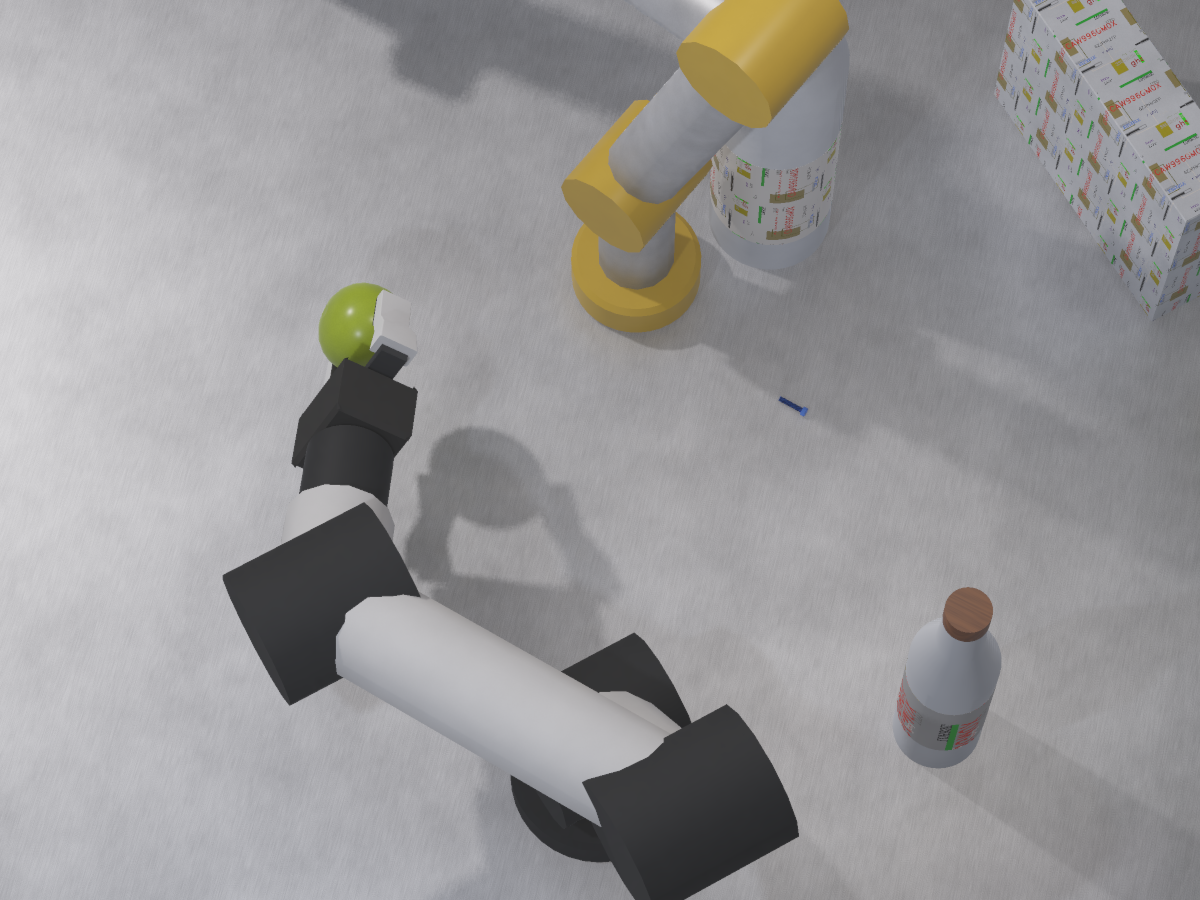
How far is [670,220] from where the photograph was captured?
7.583 feet

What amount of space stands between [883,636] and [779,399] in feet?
0.621

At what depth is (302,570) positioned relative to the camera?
2.062 m

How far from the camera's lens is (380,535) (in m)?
2.071

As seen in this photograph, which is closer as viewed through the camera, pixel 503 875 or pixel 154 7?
pixel 503 875

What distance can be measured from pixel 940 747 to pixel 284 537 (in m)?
0.464

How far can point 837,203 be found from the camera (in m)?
2.446

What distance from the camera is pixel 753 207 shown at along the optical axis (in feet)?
7.679

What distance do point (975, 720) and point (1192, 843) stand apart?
18.5 centimetres

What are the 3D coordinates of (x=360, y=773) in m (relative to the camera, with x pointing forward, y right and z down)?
(2.281, -0.162, 0.219)

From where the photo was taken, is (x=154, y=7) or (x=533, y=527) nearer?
(x=533, y=527)

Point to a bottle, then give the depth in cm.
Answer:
(948, 682), 213.8 cm

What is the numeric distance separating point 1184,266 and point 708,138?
1.379ft

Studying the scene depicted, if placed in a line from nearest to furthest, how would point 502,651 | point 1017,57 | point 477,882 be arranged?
point 502,651 < point 477,882 < point 1017,57

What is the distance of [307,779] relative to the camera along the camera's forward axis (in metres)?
2.279

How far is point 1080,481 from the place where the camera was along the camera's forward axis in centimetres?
236.0

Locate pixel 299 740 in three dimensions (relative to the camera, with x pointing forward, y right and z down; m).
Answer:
(2.290, -0.205, 0.198)

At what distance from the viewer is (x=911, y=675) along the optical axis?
216.2 cm
